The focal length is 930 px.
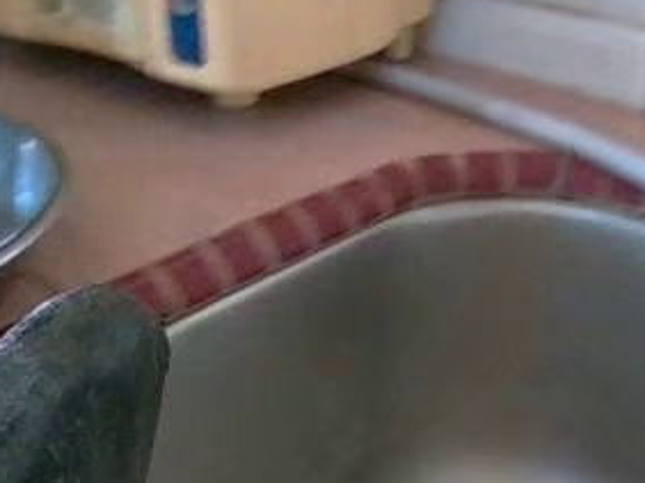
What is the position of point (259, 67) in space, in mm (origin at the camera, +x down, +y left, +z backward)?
(-66, 24, -356)

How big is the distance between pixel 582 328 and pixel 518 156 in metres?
0.073

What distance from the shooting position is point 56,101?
1.340 feet

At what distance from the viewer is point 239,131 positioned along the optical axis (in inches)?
14.95

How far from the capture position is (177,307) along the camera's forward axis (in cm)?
27.7

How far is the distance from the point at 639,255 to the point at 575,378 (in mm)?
61

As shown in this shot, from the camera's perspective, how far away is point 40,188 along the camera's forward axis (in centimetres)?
26.2

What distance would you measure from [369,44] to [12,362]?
0.343 m

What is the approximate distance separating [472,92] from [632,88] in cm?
7.9

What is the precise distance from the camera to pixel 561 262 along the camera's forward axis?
34.5cm

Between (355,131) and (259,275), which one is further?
(355,131)

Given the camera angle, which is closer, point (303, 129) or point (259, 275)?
point (259, 275)

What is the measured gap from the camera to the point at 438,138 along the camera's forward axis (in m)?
0.379

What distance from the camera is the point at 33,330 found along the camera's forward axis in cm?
8.5

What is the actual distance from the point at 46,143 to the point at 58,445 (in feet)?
0.717

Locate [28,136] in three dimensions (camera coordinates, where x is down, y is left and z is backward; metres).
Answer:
(-0.030, 0.085, -0.279)

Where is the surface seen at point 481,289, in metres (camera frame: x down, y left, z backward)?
(0.019, -0.062, -0.354)

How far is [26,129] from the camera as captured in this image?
0.285m

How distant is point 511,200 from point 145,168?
0.138 meters

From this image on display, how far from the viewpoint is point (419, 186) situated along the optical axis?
1.147 ft
